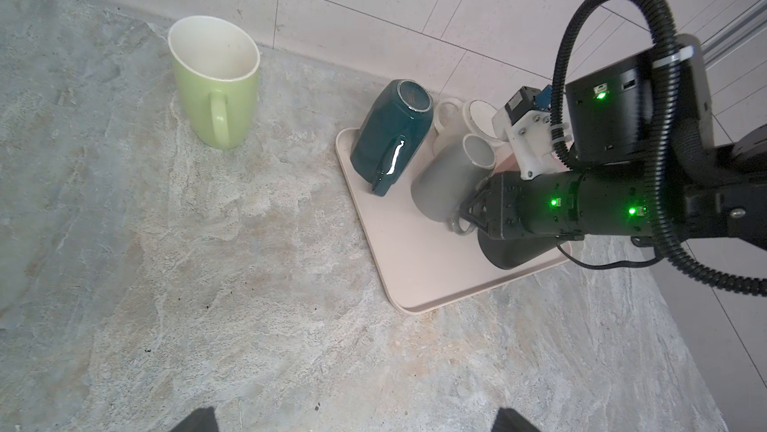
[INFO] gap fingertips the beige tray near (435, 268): 330mm.
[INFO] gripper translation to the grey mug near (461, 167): Right by 126mm; up by 10mm; forward by 295mm.
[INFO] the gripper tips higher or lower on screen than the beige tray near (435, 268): Lower.
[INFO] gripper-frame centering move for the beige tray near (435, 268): Right by 108mm; down by 118mm.
